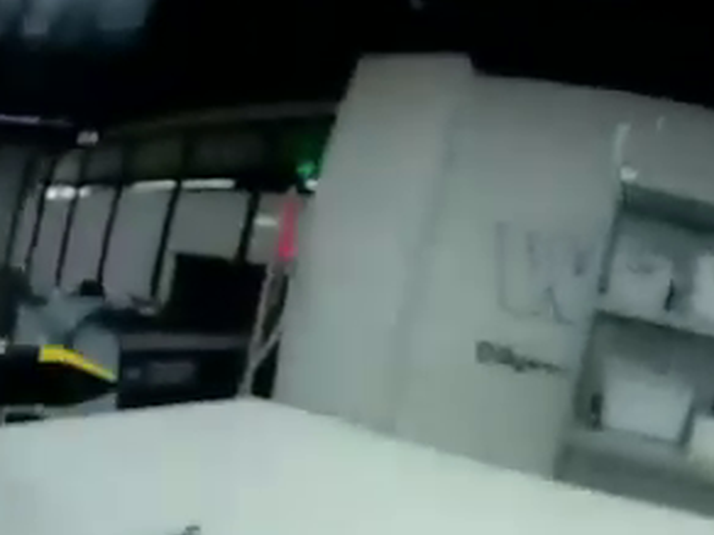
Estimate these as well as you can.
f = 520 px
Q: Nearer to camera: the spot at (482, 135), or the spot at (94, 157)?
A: The spot at (482, 135).
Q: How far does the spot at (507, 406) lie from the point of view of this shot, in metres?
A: 2.55 m.
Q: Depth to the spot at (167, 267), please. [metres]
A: 4.39 m.
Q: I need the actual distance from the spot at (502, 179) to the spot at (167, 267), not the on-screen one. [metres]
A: 2.98 m.
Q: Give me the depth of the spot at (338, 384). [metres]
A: 2.79 m.
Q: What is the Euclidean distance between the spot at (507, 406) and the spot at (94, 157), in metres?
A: 5.09 m.
